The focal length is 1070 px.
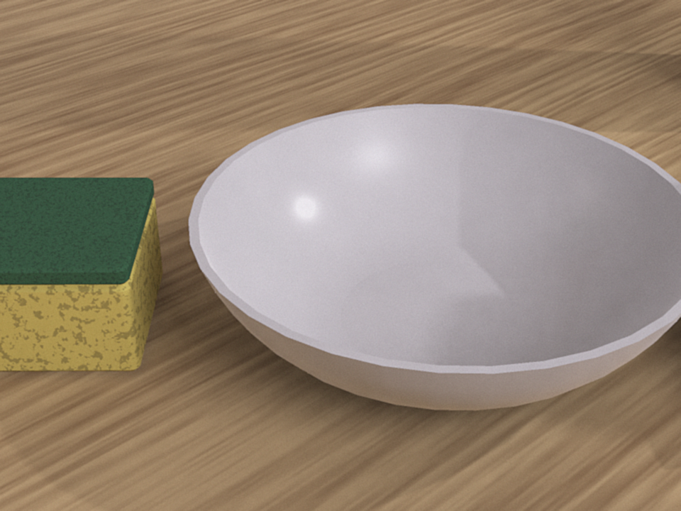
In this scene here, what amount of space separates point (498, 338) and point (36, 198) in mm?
158

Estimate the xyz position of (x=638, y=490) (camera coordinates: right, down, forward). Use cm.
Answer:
(8.2, 6.5, 29.6)

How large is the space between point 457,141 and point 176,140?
13.9 cm

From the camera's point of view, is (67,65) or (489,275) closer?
(489,275)

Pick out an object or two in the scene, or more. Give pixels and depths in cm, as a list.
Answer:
- bowl (444, 253): 39.0 cm

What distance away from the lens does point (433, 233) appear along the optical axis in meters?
0.40

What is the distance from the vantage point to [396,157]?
40.2 cm

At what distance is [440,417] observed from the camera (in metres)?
0.32

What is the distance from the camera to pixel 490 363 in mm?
336

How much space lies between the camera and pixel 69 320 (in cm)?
32.6

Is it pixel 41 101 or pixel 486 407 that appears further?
pixel 41 101

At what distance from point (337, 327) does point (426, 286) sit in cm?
3.9

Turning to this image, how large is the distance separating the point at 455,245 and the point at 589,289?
2.15 inches

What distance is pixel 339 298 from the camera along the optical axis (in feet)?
1.20

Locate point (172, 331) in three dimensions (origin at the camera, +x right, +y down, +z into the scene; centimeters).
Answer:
(-5.6, 2.5, 35.7)

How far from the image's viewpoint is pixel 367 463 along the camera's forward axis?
0.30 m

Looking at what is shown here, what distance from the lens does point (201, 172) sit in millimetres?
451

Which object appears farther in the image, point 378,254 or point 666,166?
point 666,166
